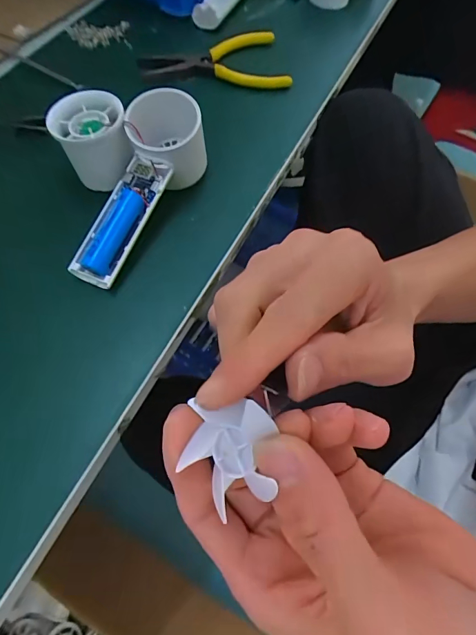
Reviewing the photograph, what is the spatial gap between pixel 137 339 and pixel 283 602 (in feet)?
1.438

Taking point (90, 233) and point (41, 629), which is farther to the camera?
point (41, 629)

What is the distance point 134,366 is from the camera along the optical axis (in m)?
0.551

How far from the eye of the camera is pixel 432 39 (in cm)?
101.9

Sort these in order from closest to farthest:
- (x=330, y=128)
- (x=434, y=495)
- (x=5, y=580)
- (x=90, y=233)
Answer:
(x=90, y=233), (x=434, y=495), (x=330, y=128), (x=5, y=580)

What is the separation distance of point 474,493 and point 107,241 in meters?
0.356

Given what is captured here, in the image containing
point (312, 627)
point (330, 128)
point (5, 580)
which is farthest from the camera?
point (5, 580)

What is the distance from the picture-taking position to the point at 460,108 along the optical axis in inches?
34.46

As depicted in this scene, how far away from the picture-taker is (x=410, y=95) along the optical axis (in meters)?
1.314

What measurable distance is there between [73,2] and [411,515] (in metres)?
0.618

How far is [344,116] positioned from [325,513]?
40.1 cm

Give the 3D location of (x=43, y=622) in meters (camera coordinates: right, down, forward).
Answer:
(-0.314, 0.493, 0.626)

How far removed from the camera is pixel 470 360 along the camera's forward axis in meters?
0.396

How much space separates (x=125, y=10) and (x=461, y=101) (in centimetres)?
77.2

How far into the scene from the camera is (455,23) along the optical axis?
1013 mm

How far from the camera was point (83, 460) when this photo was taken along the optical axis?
0.528 metres

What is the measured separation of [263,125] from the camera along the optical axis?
16.80 inches

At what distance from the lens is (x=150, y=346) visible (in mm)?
544

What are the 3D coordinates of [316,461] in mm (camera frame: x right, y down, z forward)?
(25, 46, 124)

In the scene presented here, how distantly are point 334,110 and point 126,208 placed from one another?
0.826ft

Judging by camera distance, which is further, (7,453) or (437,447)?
(7,453)

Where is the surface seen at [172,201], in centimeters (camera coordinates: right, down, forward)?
(-5.3, -9.4, 31.4)

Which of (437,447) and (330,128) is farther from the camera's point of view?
(330,128)
